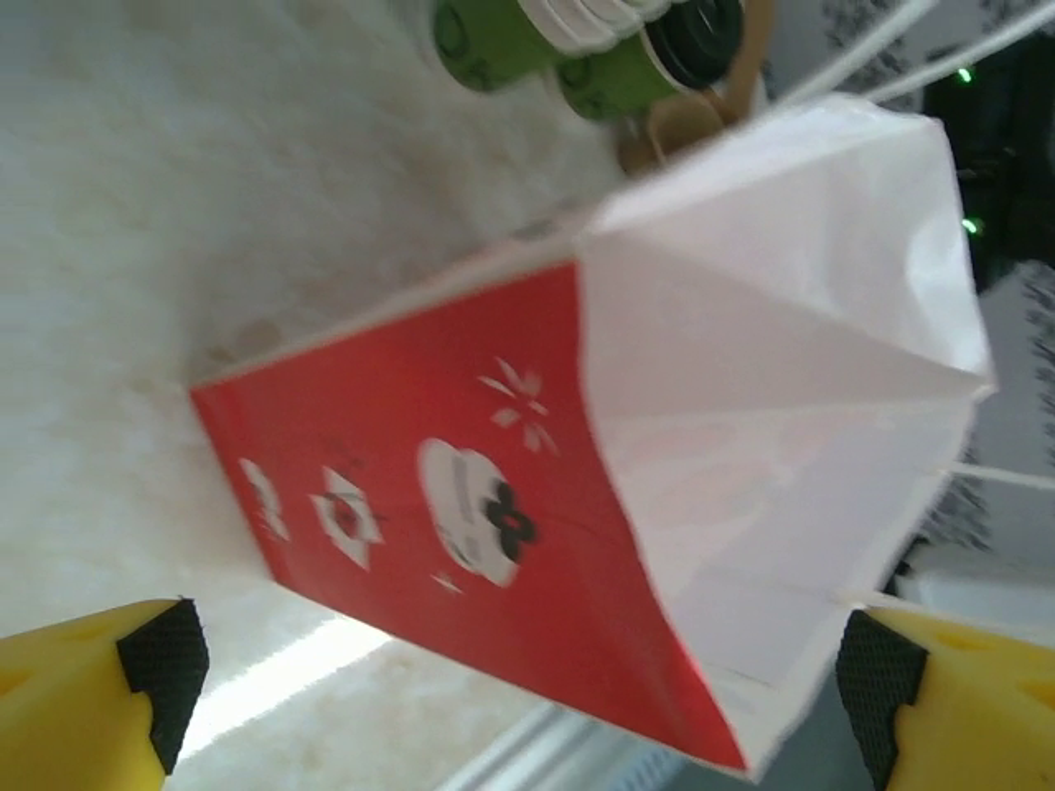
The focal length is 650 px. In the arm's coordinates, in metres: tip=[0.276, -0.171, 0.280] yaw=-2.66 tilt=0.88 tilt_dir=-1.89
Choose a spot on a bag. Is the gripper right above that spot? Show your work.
Bag: at (581, 412)
Spot straight below the gripper: (139, 523)
Gap right in the image ≈ 0.019 m
Gap up in the image ≈ 0.034 m
Image right, in the arm's axes = (cos(yaw), sin(yaw)) = (cos(-2.66), sin(-2.66)) = (-0.886, -0.463)
Image up, in the arm's axes = (-sin(yaw), cos(yaw)) = (0.463, -0.886)
Move = gap right × image right + gap up × image up = 0.019 × (-0.886, -0.463) + 0.034 × (0.463, -0.886) = (-0.001, -0.039) m
Target = tip + move = (0.276, -0.171) + (-0.001, -0.039) = (0.275, -0.210) m
Length of the move = √((-0.001)² + (-0.039)²) = 0.039 m
Lined up (within 0.02 m)? 0.039 ≥ 0.02, so no
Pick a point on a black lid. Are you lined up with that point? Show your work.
Black lid: at (698, 37)
Spot straight below the gripper: (139, 523)
Gap right in the image ≈ 0.252 m
Gap up in the image ≈ 0.284 m
Image right, in the arm's axes = (cos(yaw), sin(yaw)) = (cos(-2.66), sin(-2.66)) = (-0.886, -0.463)
Image up, in the arm's axes = (-sin(yaw), cos(yaw)) = (0.463, -0.886)
Move = gap right × image right + gap up × image up = 0.252 × (-0.886, -0.463) + 0.284 × (0.463, -0.886) = (-0.092, -0.368) m
Target = tip + move = (0.276, -0.171) + (-0.092, -0.368) = (0.184, -0.539) m
Length of the move = √((-0.092)² + (-0.368)²) = 0.379 m
Lined up (within 0.02 m)? 0.379 ≥ 0.02, so no
